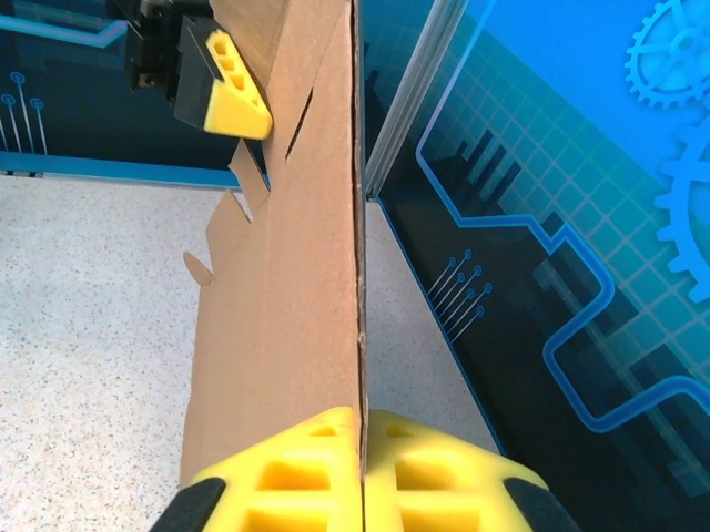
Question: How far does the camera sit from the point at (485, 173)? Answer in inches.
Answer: Maybe 28.1 in.

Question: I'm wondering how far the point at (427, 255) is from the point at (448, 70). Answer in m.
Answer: About 0.345 m.

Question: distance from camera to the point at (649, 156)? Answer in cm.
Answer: 48.4 cm, roughly.

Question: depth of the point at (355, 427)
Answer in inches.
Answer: Looks like 3.1 in.

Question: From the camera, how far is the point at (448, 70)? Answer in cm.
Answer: I'd say 79.6 cm.

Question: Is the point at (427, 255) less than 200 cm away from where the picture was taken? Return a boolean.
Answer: True

